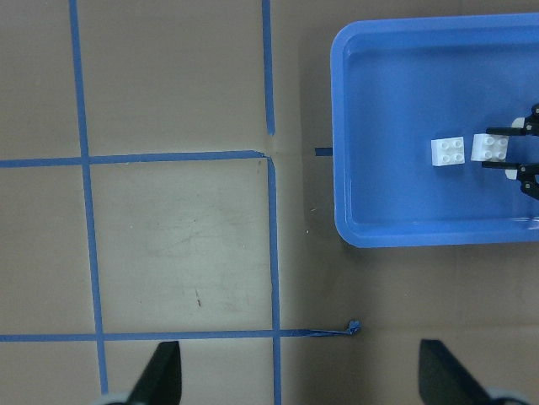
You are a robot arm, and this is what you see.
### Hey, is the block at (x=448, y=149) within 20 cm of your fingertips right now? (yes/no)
no

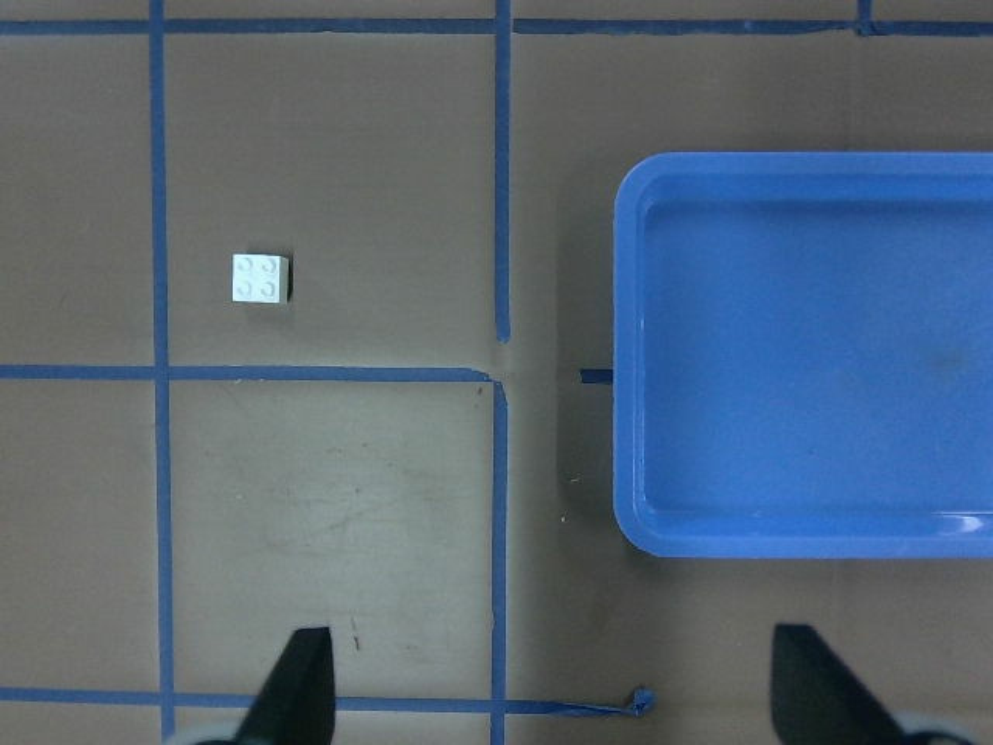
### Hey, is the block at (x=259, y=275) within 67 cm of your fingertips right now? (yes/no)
yes

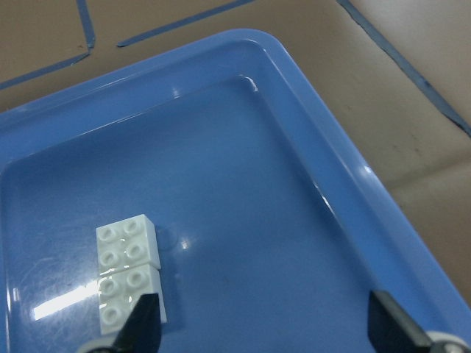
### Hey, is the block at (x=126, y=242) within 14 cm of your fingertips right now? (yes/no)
yes

